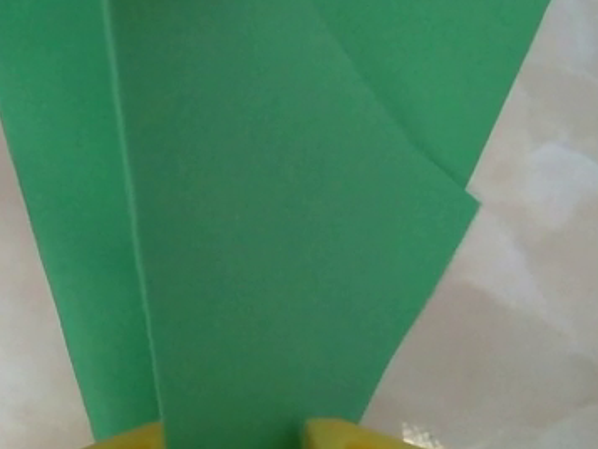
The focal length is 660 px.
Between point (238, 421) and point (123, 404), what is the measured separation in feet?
0.073

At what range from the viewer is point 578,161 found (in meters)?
0.114

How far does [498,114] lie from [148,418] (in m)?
0.077

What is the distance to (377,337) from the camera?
10.6cm

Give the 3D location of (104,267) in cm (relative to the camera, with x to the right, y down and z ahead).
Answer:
(-3.2, 0.7, 10.6)

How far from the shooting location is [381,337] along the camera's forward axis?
4.20 inches

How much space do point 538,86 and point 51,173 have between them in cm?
8.4

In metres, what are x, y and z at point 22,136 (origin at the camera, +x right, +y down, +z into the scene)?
(-0.046, -0.014, 0.105)

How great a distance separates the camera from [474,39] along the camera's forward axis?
114 mm

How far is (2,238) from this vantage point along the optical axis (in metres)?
0.102

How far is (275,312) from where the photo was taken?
9.7 cm

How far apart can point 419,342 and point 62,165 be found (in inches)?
2.55

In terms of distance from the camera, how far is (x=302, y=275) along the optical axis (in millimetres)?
100

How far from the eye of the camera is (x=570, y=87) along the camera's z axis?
115 millimetres

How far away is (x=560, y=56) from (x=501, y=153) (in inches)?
0.81

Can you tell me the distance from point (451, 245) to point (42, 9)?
0.258 feet

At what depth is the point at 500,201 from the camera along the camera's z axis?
11.2cm

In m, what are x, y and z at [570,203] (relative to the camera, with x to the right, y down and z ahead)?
(0.045, -0.004, 0.113)
